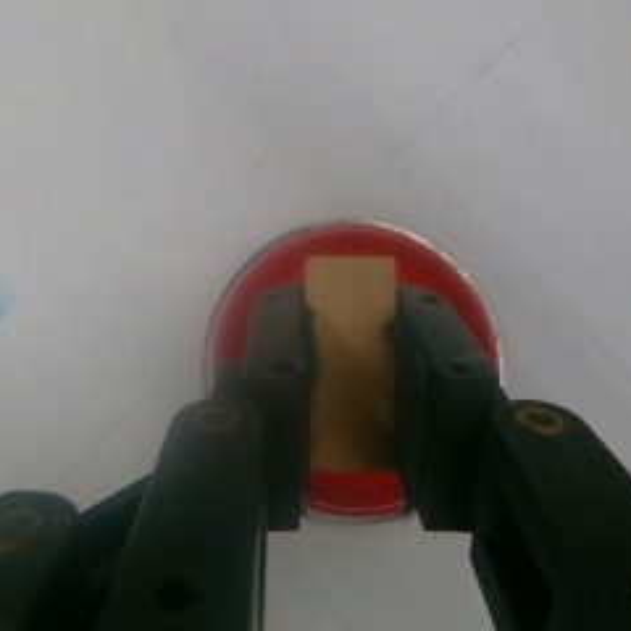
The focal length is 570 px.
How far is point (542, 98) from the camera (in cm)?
18.1
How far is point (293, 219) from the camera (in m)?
0.168
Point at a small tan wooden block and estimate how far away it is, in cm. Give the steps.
Position in the image: (348, 282)
Edges: (350, 258), (350, 469)
Span in pixels = 469 - 258 = 211 px
Physical span ≈ 3.5 cm
Distance = focal length × physical span / span in pixels = 570 × 3.5 / 211 = 9.5 cm
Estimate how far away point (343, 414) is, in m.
0.094
